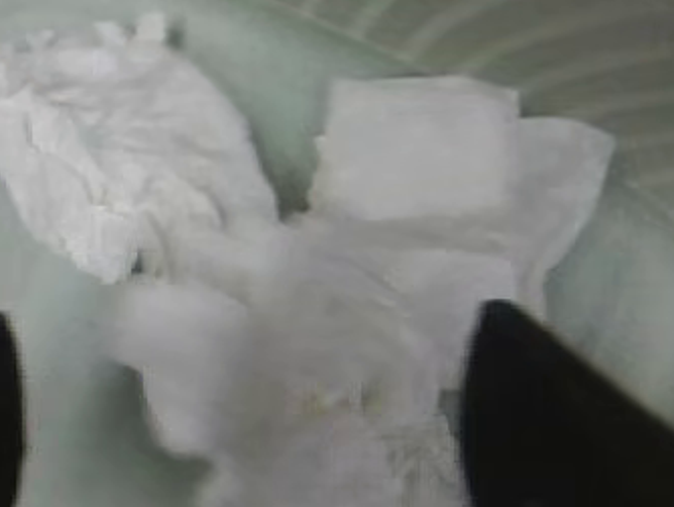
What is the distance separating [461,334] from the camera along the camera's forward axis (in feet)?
0.636

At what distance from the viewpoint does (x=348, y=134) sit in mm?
192

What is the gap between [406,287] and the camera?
193 millimetres

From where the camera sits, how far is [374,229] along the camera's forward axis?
0.630 feet

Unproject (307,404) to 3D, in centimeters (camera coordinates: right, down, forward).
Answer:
(-0.6, 2.8, 18.7)

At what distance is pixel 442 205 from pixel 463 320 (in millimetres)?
22

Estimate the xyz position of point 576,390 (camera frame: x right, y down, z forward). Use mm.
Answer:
(23, 13, 100)

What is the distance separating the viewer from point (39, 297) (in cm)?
20.9

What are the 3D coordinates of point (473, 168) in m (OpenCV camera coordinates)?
(0.026, -0.016, 0.189)

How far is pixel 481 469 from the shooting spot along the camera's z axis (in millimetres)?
119

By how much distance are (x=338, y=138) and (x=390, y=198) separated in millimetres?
16

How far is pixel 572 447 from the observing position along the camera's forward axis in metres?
0.093

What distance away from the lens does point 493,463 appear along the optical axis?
0.376ft

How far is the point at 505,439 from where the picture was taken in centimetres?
11.0
